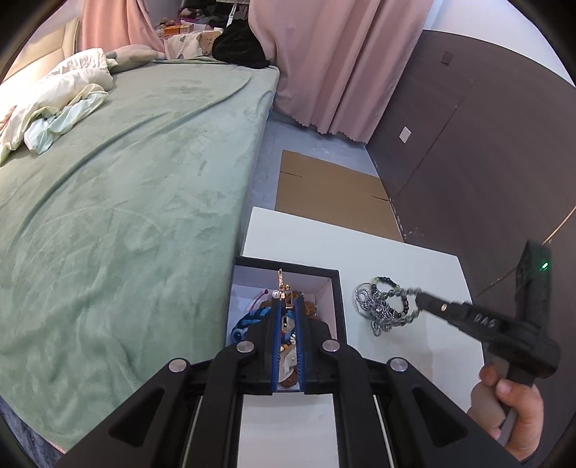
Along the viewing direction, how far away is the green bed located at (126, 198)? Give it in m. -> 0.271 m
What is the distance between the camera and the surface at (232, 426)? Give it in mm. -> 42 mm
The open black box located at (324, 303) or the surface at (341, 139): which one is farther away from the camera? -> the surface at (341, 139)
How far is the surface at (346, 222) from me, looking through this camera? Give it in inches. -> 41.1 in
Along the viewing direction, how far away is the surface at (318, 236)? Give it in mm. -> 325 mm
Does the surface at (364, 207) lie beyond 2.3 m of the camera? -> nope
